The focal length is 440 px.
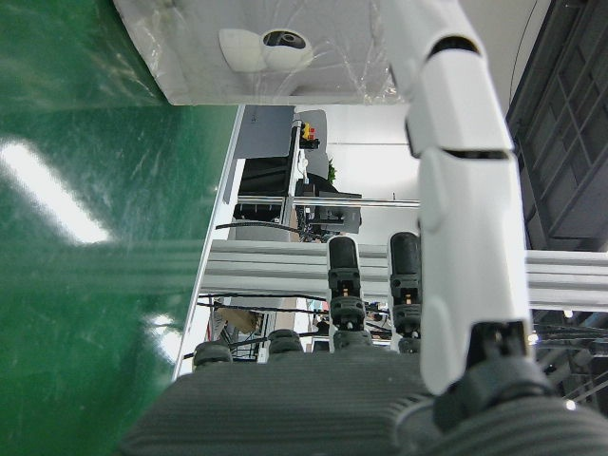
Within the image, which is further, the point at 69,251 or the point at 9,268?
the point at 69,251

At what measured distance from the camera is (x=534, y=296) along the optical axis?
0.479m

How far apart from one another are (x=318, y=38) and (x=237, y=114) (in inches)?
10.35

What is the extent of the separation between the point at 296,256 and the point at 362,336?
0.319 m

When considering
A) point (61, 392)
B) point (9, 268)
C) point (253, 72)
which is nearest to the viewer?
point (9, 268)

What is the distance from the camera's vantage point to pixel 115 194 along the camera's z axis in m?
0.228

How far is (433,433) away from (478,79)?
7.1 centimetres

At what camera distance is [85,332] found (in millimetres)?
206

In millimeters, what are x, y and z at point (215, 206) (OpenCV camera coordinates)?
(-82, -22, 401)

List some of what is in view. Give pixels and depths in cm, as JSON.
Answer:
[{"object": "box", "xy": [276, 52], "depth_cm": 23.4}]

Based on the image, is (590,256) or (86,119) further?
(590,256)

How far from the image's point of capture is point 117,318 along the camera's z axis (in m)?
0.234

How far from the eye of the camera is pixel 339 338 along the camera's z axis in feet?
0.698

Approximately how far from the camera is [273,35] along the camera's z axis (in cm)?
22.3

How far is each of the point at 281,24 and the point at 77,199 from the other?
0.127 meters

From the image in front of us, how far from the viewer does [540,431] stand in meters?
0.071

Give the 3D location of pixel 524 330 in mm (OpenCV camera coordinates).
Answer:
(41, 18, 82)

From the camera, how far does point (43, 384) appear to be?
0.176m
